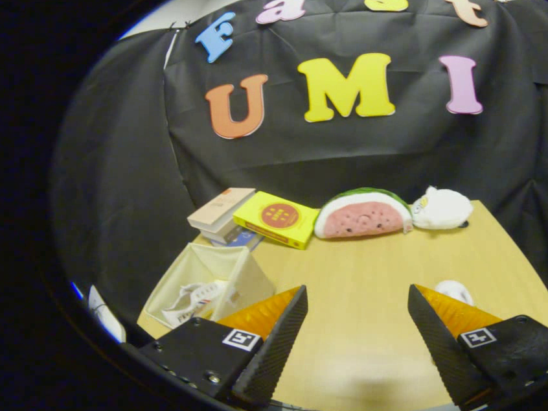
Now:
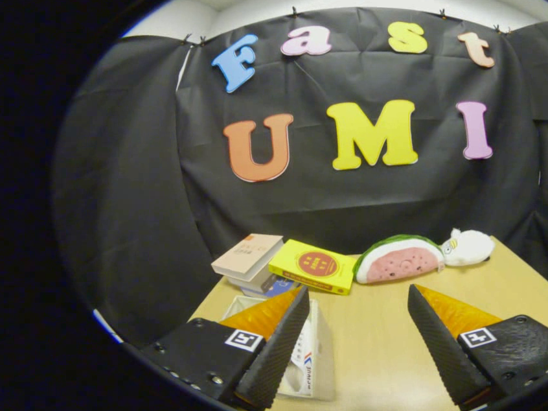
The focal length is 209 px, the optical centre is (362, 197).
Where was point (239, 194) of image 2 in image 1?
[219, 151]
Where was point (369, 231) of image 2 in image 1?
[341, 184]
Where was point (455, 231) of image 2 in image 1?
[430, 189]
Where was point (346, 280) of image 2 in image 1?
[304, 233]
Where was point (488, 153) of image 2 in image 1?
[477, 109]
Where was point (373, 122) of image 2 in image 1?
[345, 75]
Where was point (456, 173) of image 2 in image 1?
[439, 127]
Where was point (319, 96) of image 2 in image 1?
[291, 56]
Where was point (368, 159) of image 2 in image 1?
[341, 110]
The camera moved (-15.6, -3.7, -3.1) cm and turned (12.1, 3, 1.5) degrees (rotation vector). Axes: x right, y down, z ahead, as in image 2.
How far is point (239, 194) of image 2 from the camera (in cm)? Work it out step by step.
In image 1: (219, 151)
Lens distortion: too large to triangulate
Depth: about 82.0 cm
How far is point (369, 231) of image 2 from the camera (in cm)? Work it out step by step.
In image 1: (341, 184)
Lens distortion: too large to triangulate
Depth: about 88.2 cm
